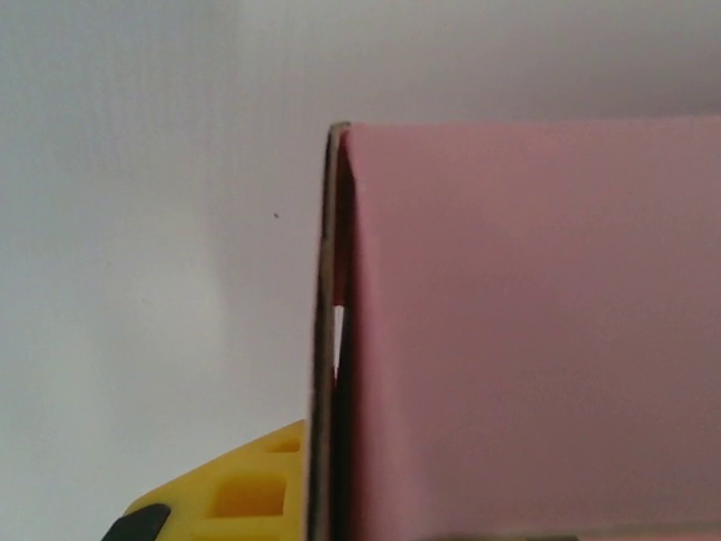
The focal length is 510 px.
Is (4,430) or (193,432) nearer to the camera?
(193,432)

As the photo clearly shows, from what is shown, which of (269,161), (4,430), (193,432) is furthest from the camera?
(4,430)

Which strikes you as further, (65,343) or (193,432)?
(193,432)

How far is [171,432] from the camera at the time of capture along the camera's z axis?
0.211 meters

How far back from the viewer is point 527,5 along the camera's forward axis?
97 millimetres

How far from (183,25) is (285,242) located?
0.059 metres

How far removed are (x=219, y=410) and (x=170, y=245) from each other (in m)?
0.078

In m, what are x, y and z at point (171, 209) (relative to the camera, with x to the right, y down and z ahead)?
(-0.053, -0.017, 0.140)

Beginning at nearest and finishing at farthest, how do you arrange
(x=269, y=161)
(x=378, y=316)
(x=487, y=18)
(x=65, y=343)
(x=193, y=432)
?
(x=378, y=316)
(x=487, y=18)
(x=269, y=161)
(x=65, y=343)
(x=193, y=432)

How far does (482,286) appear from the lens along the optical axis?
64mm

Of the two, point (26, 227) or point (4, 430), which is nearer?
point (26, 227)

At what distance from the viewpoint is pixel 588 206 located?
0.243 ft

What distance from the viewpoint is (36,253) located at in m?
0.158

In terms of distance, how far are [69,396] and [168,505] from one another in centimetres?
17.7

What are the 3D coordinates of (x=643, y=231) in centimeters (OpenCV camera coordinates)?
(3.9, -0.5, 7.1)

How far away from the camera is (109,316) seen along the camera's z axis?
0.172m

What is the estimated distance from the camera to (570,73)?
0.339 ft

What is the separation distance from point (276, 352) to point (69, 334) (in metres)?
0.080

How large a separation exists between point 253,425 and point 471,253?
6.09 inches

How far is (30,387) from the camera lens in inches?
8.17

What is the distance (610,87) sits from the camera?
0.341 ft

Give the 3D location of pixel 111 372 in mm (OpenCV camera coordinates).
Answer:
(-96, 39, 191)
